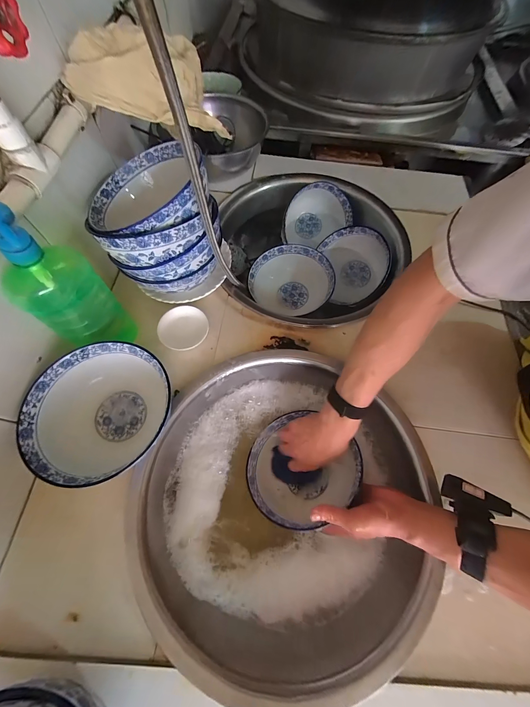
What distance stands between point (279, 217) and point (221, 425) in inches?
25.24

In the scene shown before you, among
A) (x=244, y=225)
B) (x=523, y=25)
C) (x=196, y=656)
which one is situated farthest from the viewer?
(x=523, y=25)

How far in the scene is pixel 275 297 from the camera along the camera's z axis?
0.695 m

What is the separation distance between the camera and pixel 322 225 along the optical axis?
799 millimetres

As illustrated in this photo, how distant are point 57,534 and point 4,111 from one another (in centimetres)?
54.8

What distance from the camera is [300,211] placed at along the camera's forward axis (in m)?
0.752

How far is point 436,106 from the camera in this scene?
896mm

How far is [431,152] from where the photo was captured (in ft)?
2.888

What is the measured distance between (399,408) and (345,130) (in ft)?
2.957

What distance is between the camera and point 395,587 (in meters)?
0.413

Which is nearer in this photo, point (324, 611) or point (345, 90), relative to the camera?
point (324, 611)

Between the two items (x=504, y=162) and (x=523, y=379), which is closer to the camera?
(x=523, y=379)

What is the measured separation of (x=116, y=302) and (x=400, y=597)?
64.7cm

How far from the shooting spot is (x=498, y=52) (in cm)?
144.2

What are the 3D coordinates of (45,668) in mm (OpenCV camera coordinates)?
(-264, 379, 322)

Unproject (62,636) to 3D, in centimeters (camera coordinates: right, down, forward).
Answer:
(-25.9, 36.2, 34.2)

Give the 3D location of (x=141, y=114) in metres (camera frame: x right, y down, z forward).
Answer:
(-0.190, -0.367, 0.412)

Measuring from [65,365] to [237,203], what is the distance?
578mm

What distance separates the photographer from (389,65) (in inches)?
31.95

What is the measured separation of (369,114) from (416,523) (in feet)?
3.737

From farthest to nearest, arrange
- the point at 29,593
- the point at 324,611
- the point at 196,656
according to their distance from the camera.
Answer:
1. the point at 324,611
2. the point at 29,593
3. the point at 196,656

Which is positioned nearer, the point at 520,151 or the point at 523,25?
the point at 520,151

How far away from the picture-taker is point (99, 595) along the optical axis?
1.215ft
